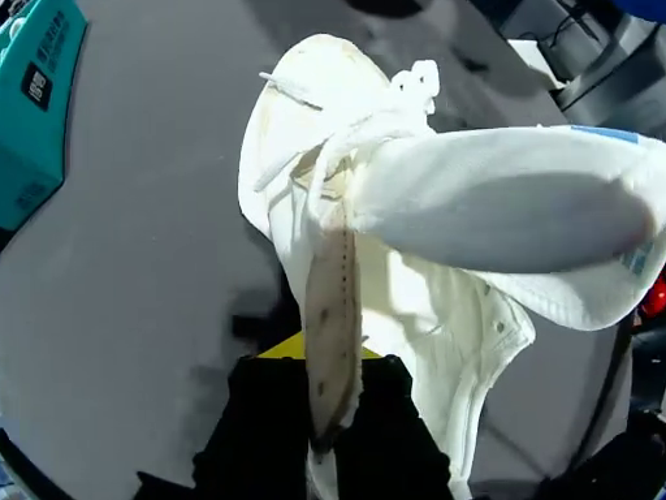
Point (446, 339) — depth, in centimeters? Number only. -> 19.4
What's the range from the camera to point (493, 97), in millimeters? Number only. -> 237
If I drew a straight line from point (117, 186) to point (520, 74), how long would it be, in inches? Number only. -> 19.4
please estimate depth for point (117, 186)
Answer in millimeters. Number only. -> 191
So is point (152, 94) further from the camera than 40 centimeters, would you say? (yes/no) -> no
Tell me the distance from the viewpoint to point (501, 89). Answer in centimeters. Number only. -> 24.0
